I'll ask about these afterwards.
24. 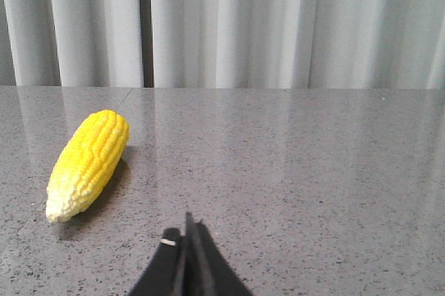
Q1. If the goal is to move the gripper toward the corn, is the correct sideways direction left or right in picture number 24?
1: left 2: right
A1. 1

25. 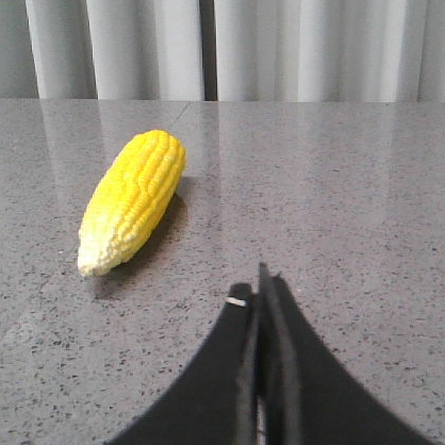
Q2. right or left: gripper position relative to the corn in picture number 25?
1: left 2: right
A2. 2

